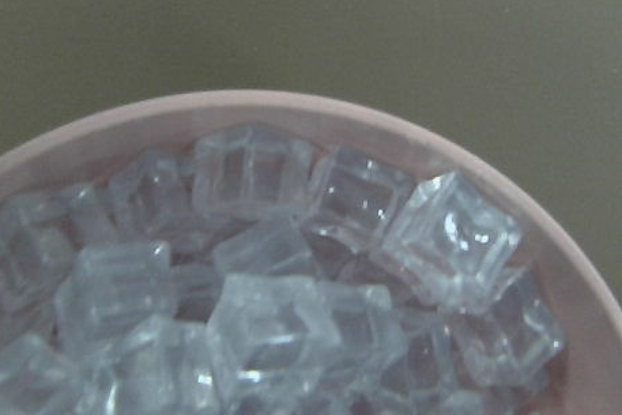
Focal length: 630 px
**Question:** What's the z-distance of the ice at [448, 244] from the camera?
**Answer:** Looks like 0.163 metres.

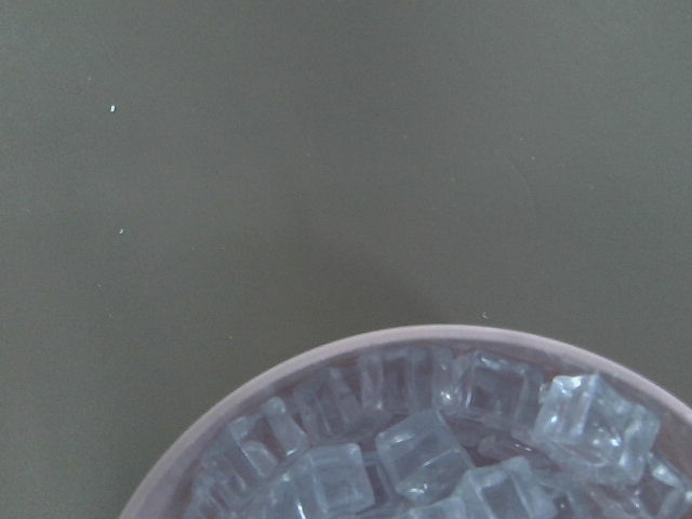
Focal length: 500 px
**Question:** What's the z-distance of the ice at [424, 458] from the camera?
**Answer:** Looks like 0.159 metres.

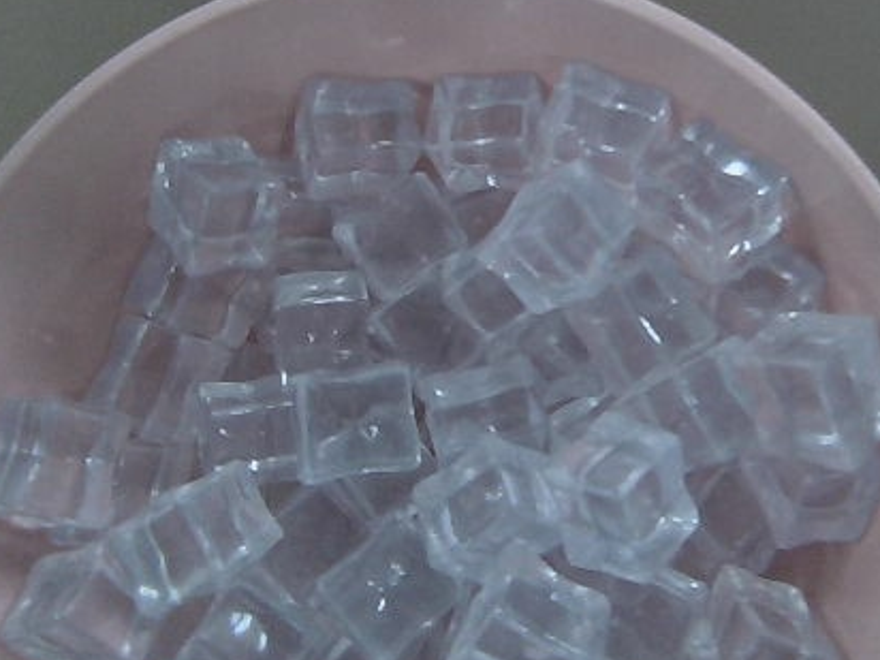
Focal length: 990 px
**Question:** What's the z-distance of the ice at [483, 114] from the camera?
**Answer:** Looks like 0.211 metres.

